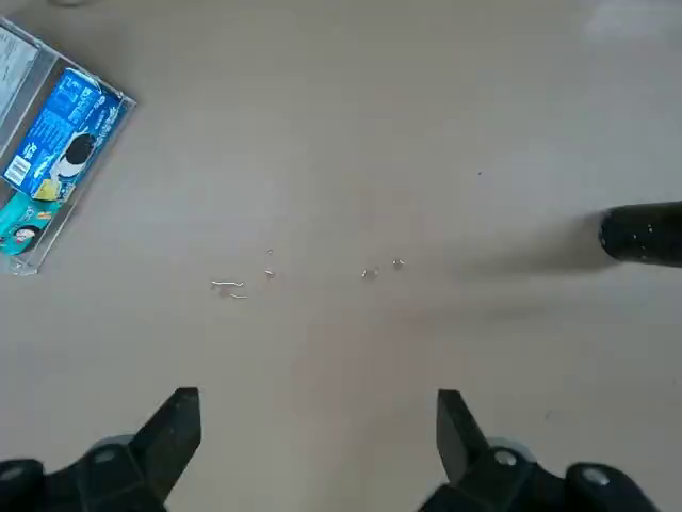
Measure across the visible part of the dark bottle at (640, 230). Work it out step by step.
True size ≈ 7.8 cm
Edges: (640, 205), (640, 261)
Apparent size = 261 - 205 = 56 px
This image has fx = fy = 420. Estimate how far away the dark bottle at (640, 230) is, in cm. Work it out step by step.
Distance from the camera = focal length × true size / apparent size = 420 × 7.8 / 56 = 58.5 cm
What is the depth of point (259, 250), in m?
0.64
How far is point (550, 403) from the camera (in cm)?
65.7
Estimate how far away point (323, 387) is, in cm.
65.4
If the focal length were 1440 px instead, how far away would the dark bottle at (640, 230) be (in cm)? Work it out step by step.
Distance from the camera = focal length × true size / apparent size = 1440 × 7.8 / 56 = 200.6 cm
